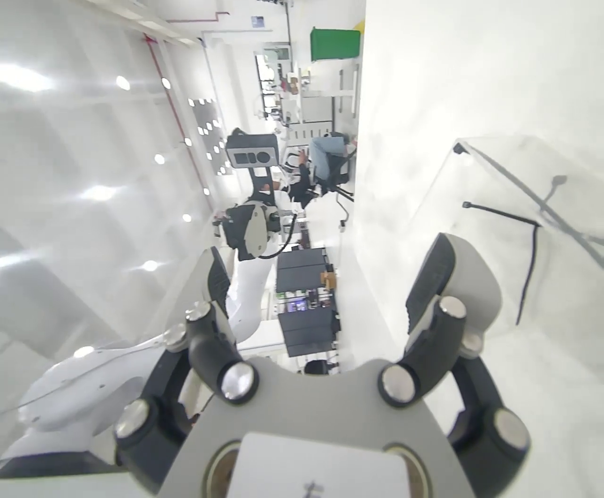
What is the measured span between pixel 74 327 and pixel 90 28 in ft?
17.298

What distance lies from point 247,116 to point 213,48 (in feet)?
4.756

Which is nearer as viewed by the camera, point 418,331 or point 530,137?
point 418,331

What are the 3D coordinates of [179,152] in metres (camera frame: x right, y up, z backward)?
(-3.562, 2.037, -5.320)

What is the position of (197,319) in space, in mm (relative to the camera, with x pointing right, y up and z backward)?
(-45, -31, -76)

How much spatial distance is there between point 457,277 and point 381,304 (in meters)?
0.299

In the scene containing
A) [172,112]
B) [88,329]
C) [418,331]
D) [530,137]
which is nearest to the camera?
[418,331]

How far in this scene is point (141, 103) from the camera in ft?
14.745

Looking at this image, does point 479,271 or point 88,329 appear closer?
point 479,271

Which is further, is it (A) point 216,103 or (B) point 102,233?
(A) point 216,103

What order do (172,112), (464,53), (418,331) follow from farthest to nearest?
(172,112) → (464,53) → (418,331)

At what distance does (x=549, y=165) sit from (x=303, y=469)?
0.519 ft

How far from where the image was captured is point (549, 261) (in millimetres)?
109

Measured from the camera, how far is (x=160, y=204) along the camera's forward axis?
482.6cm

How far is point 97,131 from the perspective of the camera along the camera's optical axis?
375.7 cm

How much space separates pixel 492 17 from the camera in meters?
0.128

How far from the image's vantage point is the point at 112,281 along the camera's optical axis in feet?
12.966

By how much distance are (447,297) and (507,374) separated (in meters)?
0.128

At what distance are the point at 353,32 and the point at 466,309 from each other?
2.664 metres

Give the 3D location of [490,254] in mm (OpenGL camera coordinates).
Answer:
(116, -15, -143)

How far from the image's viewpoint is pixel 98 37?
3806 mm

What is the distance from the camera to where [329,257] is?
490.5 centimetres

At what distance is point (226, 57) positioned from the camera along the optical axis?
4825 millimetres
